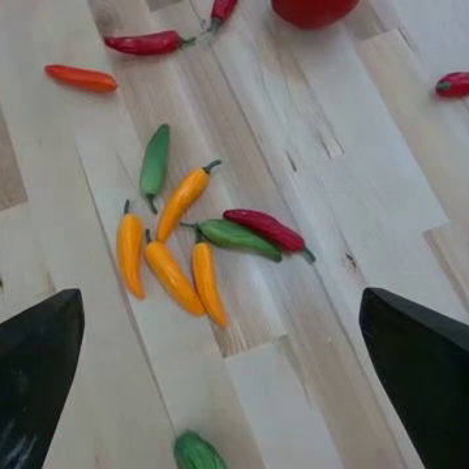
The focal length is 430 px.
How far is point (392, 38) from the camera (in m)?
0.315
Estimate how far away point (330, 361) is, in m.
0.262
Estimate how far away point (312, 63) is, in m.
0.312
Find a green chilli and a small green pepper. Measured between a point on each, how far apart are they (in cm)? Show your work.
Green chilli: pixel (154, 168), depth: about 28.5 cm
Small green pepper: pixel (192, 448), depth: about 24.0 cm
Gap in the image plane: about 16.8 cm
Depth gap = 28.5 - 24.0 = 4.5 cm
Distance = sqrt(gap in the image plane^2 + depth gap^2) = sqrt(16.8^2 + 4.5^2) = 17.4 cm
